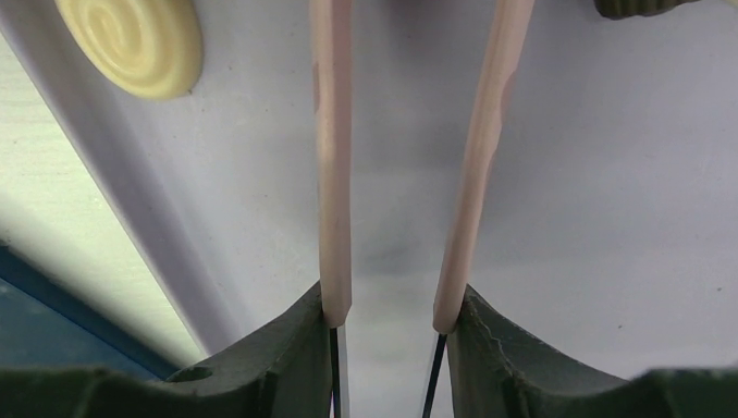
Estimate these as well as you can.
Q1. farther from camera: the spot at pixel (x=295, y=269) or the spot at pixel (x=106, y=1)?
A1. spot at pixel (x=295, y=269)

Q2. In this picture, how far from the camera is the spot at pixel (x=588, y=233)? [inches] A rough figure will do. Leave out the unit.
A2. 6

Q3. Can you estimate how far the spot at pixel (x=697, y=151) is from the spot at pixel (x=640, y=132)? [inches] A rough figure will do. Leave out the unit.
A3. 1

